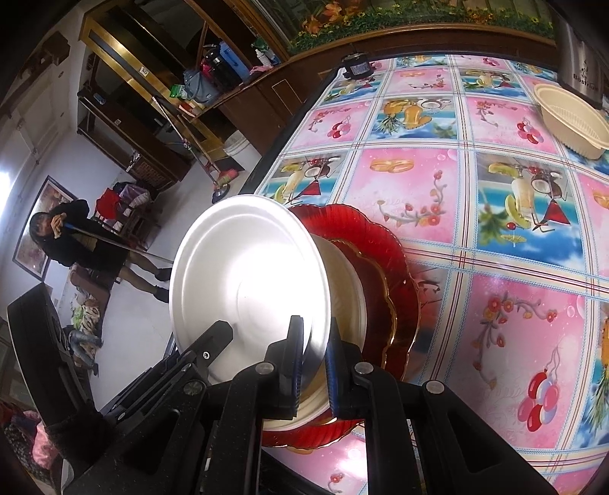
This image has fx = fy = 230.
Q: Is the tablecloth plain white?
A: No, it has a colorful pattern of squares with fruit, drinks and flowers.
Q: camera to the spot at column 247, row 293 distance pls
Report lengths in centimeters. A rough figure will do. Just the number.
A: 18
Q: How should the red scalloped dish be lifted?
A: Take the things stacked on it off first, then lift it level by its rim.
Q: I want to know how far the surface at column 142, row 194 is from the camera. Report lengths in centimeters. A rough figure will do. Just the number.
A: 259
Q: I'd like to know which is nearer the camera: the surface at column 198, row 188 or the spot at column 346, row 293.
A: spot at column 346, row 293
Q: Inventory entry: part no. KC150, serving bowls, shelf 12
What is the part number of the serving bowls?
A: The part number is KC150.
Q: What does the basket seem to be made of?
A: Cream-colored plastic
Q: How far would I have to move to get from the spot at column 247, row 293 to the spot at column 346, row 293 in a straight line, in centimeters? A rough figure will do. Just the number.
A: 8
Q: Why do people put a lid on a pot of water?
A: A lid traps heat, so the water boils sooner.
